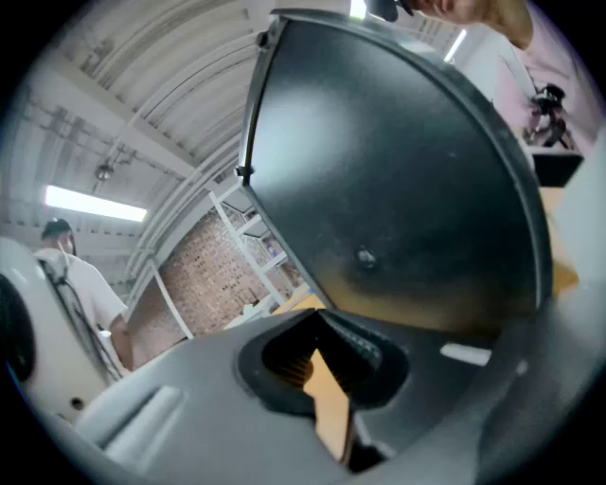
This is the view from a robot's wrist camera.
Is the spot at (252, 362) less than 3cm out from the lens? (Y/N)
=> N
Depth to the spot at (216, 350), please.
=> 4.7cm
Depth reading at the spot at (248, 363)?
=> 4.3cm
What is the direct line distance between the spot at (216, 350) and the spot at (248, 363)?
=> 1.8cm
